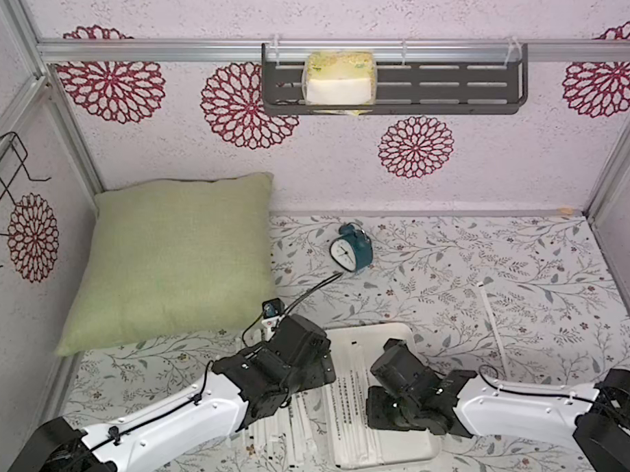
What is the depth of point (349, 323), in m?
1.050
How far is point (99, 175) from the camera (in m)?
1.181
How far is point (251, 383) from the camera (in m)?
0.607
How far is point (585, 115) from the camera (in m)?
1.099
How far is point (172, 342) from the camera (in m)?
1.019
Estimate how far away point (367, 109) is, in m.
0.936
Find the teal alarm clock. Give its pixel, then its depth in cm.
(352, 247), 108.3 cm
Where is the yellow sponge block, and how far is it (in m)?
(337, 79), 0.923 m
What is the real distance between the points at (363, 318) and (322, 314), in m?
0.087
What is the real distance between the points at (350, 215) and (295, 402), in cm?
50.1
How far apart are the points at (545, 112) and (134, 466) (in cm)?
102.7
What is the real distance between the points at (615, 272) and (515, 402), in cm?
78.8
